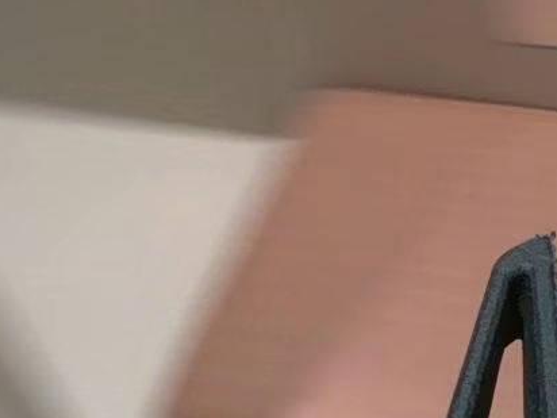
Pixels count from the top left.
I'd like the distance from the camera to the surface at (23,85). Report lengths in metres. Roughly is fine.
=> roughly 1.17 metres
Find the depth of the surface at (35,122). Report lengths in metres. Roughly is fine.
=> roughly 1.16 metres
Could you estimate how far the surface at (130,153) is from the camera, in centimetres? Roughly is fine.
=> roughly 109 centimetres
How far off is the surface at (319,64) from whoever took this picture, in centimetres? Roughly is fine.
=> roughly 98 centimetres
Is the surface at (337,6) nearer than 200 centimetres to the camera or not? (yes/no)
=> yes
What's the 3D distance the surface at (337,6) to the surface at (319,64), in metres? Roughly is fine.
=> roughly 0.08 metres
